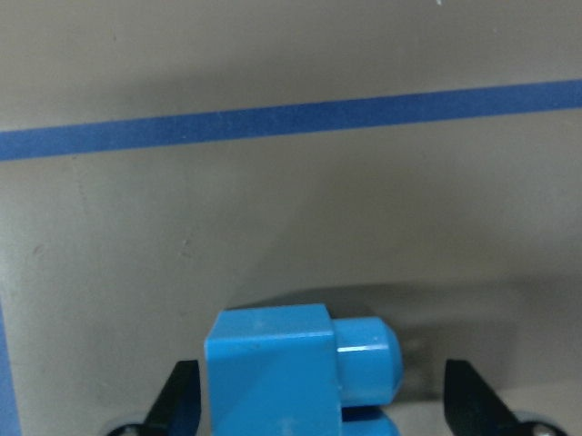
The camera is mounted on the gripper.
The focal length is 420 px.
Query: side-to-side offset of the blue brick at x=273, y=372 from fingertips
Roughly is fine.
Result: 2 cm left.
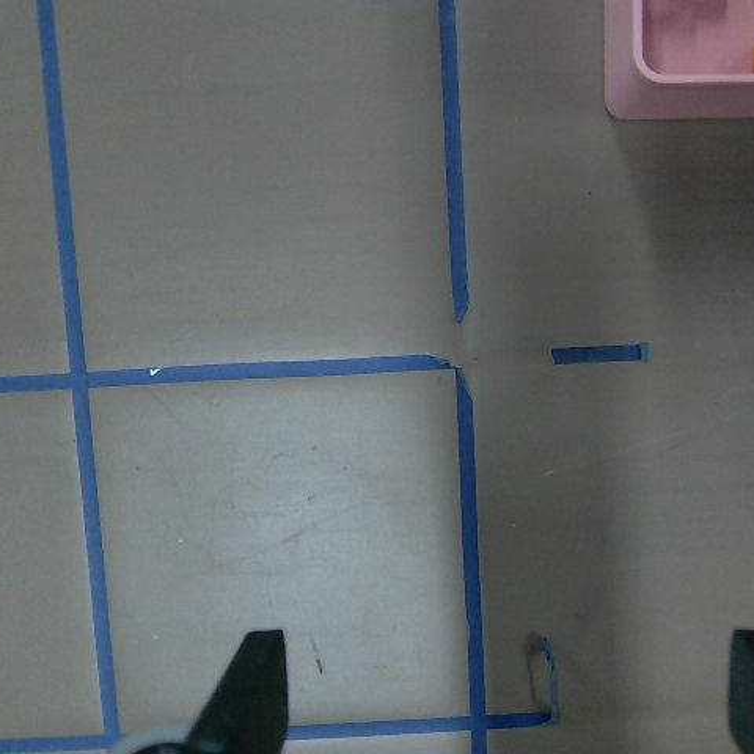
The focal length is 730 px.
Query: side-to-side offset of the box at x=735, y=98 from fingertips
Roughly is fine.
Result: 14 cm right.
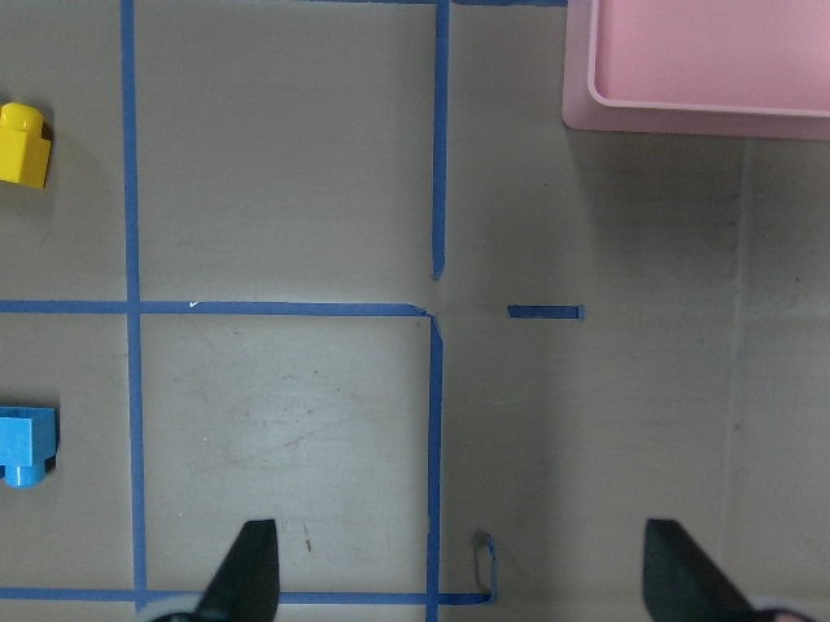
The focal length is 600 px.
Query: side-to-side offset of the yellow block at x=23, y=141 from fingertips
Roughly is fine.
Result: 30 cm left.
